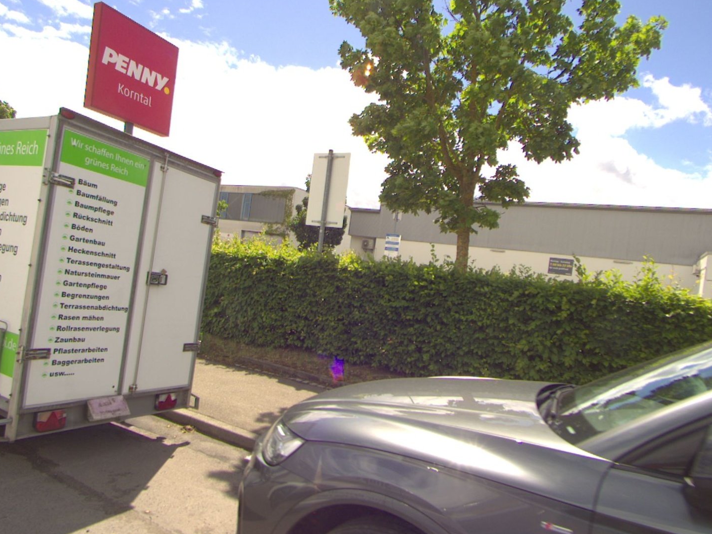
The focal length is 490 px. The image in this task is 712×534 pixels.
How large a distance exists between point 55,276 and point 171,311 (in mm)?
1005

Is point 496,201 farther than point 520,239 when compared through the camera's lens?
No

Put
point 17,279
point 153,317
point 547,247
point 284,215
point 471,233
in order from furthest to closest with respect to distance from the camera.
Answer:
1. point 284,215
2. point 547,247
3. point 471,233
4. point 153,317
5. point 17,279

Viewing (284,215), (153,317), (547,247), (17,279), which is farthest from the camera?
(284,215)

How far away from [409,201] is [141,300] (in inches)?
168

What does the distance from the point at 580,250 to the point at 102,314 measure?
39.5 metres

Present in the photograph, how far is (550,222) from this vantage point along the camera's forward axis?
3930 centimetres

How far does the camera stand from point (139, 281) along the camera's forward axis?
363 cm

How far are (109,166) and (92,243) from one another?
1.76 feet

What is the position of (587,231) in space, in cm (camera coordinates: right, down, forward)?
(1733, -257, 3806)

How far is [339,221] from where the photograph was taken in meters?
8.21

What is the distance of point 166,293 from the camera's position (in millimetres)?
3899

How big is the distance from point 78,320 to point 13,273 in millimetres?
483

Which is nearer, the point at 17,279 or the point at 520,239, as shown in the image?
the point at 17,279

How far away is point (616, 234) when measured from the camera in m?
37.1

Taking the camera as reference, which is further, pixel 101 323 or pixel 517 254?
pixel 517 254

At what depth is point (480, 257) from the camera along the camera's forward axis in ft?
137

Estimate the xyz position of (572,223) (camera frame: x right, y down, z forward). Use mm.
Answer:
(16495, -3164, 38563)

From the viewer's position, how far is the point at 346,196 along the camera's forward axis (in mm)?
8189

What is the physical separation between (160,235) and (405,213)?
4.73m

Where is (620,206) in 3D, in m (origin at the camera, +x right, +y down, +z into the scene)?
(19.18, -4.20, 36.91)

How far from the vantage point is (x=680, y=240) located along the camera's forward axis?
1389 inches

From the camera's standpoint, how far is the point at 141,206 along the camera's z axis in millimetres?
3629
